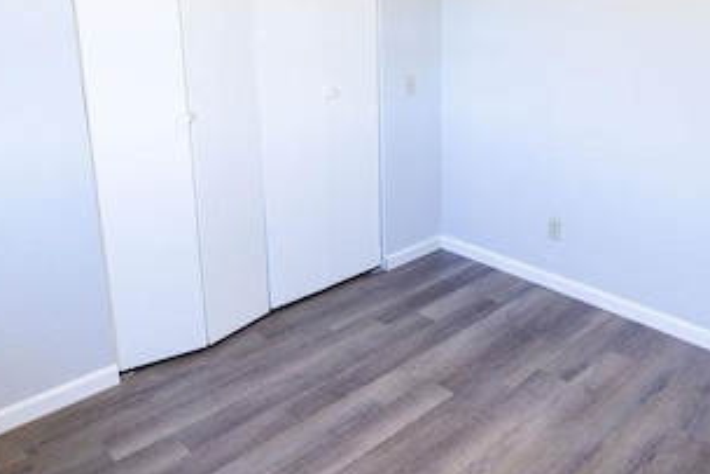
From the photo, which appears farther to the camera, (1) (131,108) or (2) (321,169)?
(2) (321,169)

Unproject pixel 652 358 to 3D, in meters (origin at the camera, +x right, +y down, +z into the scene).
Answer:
(1.32, 0.53, 2.64)

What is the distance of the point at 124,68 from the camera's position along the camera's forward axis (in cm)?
243

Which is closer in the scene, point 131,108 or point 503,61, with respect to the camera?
point 131,108

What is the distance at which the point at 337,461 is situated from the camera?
228 centimetres

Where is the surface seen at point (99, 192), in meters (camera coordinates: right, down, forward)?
(-0.94, -0.19, 2.53)

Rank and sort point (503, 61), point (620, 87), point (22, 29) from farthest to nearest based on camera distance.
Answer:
point (503, 61)
point (620, 87)
point (22, 29)

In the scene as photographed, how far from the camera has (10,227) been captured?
2.38 metres

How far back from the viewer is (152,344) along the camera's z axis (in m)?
2.86

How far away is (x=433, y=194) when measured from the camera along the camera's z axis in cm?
371

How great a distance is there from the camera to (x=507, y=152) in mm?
3275

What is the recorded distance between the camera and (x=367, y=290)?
11.2 ft

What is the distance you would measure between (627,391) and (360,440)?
107 centimetres

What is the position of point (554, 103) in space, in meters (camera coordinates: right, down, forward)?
(1.02, -0.67, 2.93)

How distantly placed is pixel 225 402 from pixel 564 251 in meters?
1.76

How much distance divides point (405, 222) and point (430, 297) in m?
0.54

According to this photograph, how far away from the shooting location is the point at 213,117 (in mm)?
2717

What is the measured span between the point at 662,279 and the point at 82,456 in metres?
2.41

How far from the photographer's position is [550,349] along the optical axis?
9.12 feet

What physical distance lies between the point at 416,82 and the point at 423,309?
4.09 feet

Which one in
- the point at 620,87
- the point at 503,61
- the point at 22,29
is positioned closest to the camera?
the point at 22,29

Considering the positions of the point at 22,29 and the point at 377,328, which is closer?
the point at 22,29

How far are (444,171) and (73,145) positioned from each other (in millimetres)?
2022
